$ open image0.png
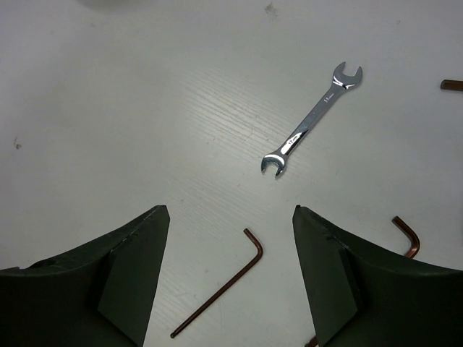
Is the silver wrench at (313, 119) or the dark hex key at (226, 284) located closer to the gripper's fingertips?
the dark hex key
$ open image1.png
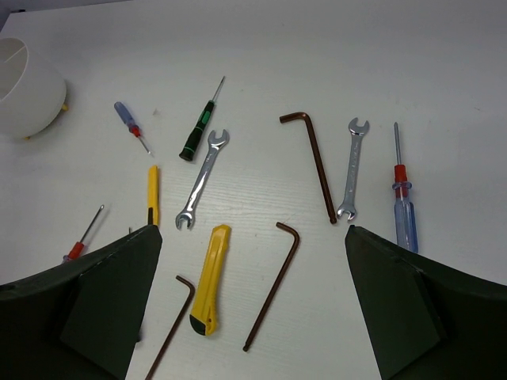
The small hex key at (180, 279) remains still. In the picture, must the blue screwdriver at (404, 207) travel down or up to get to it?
down
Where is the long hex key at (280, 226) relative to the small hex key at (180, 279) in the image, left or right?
right
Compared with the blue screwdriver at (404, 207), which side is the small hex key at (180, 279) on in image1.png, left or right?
left
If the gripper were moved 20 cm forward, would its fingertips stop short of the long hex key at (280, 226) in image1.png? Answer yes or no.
no
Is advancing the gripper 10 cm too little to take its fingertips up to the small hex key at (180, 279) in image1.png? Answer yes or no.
no
